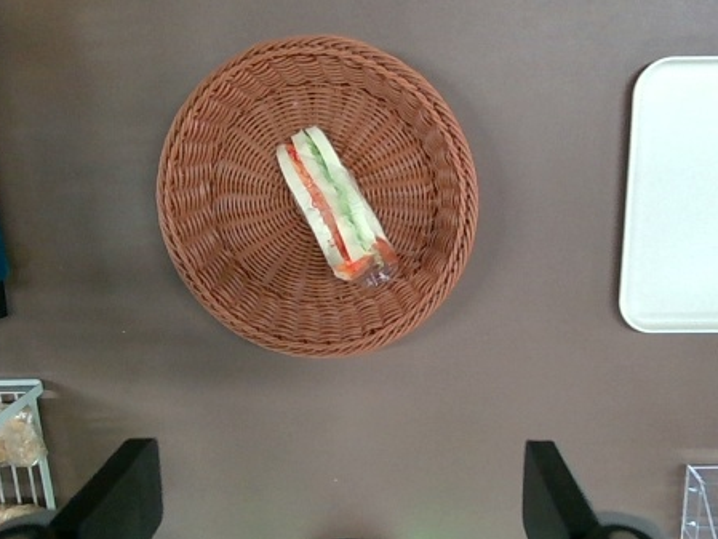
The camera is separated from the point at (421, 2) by 561 millimeters.
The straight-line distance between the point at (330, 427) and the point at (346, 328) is 138 millimeters.
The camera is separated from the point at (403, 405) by 666 millimeters.
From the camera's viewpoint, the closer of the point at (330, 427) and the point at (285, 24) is the point at (285, 24).
